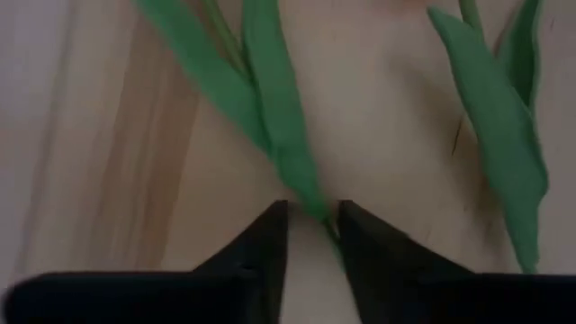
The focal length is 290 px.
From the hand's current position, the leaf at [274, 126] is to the left.
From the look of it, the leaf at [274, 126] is 10 cm from the camera.
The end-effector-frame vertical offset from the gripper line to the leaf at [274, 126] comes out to 3 cm up.
